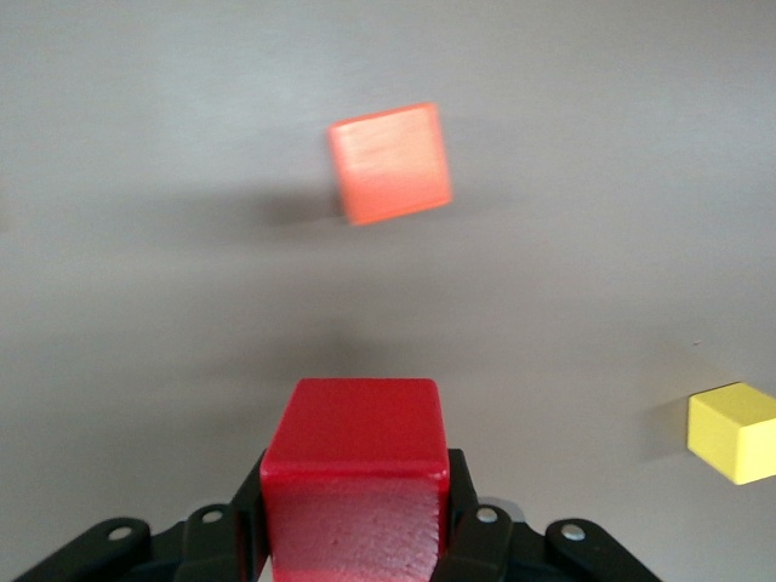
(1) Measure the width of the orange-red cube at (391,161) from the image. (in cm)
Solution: My estimate is 6cm.
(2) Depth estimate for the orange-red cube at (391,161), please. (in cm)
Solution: Approximately 23cm.
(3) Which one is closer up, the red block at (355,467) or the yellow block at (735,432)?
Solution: The red block, I think.
